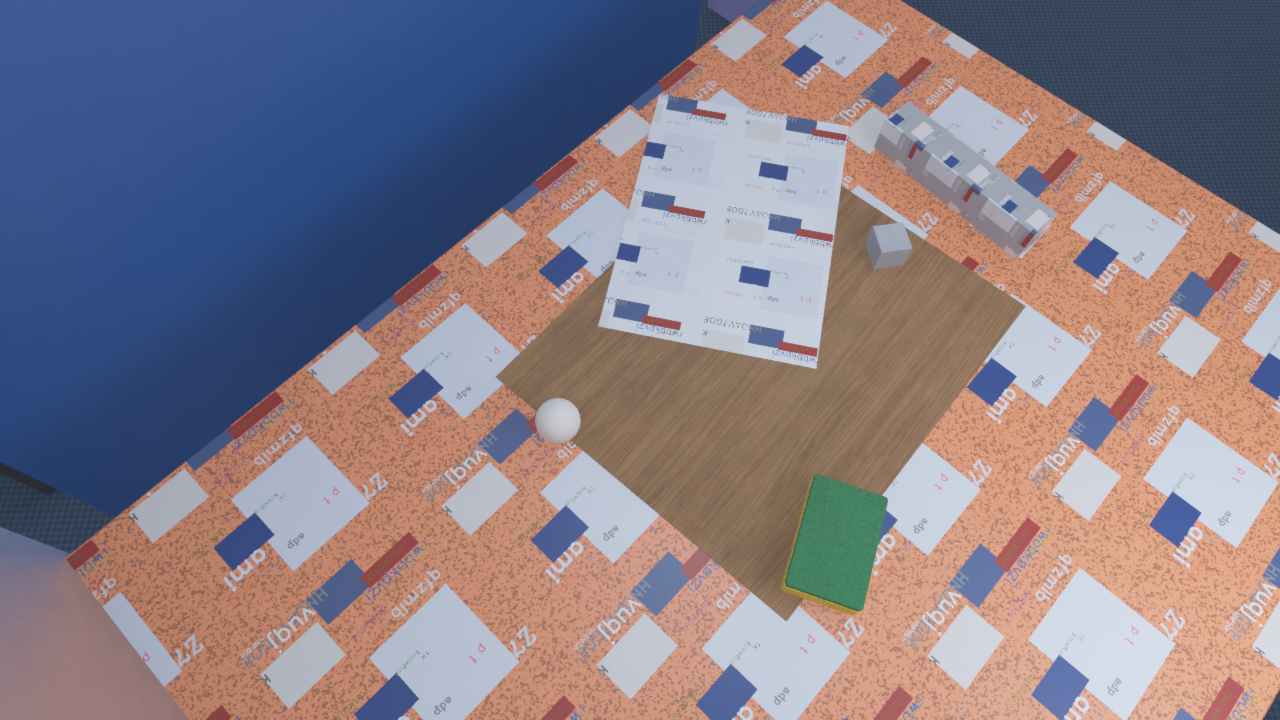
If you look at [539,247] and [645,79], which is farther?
[645,79]

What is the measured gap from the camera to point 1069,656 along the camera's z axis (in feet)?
2.267

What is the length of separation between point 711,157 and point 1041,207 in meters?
0.330

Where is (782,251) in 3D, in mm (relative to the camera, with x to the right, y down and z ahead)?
(143, -109, 853)

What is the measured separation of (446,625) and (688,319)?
13.79 inches

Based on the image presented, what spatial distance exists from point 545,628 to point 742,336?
320 mm

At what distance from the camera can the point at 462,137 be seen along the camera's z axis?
1.062 m

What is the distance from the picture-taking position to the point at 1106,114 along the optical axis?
207.5 centimetres

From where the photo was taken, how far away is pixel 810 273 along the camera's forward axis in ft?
2.763

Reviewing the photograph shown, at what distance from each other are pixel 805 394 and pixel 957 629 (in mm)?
235

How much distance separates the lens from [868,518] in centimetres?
71.0

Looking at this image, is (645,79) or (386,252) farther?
(645,79)

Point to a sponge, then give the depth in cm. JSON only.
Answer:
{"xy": [835, 545], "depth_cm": 70.0}

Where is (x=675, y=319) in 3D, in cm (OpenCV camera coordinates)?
(3.4, -3.9, 81.8)

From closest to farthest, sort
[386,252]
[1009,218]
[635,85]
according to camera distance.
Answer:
[1009,218] < [386,252] < [635,85]

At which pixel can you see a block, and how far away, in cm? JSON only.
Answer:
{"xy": [888, 245], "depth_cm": 82.1}

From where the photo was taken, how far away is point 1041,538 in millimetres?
732

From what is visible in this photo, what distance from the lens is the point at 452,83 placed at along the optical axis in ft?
3.225

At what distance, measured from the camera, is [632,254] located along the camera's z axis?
33.43 inches
